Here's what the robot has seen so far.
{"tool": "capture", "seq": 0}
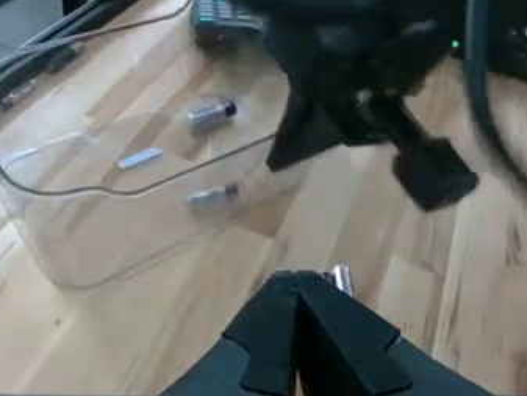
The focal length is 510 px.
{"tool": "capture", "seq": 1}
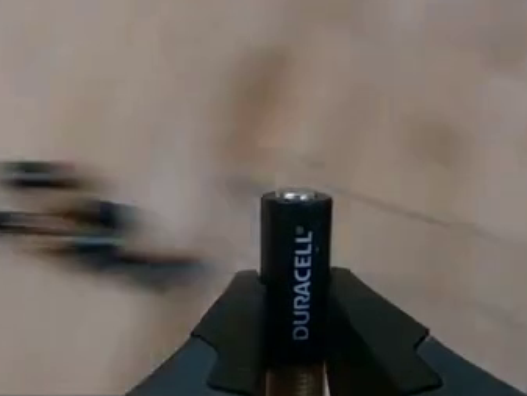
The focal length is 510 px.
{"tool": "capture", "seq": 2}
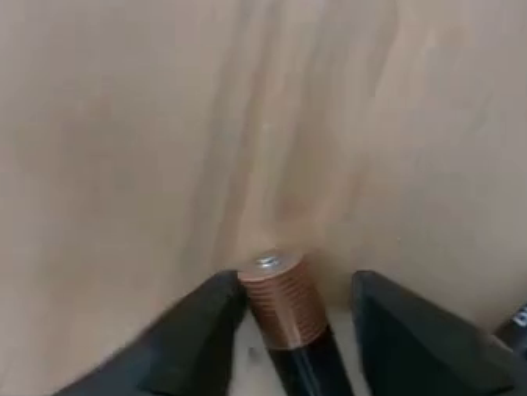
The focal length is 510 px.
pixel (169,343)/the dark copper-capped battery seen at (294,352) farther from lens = the dark copper-capped battery seen at (294,352)
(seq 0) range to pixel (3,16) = 224.3 centimetres
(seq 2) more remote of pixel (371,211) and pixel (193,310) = pixel (371,211)
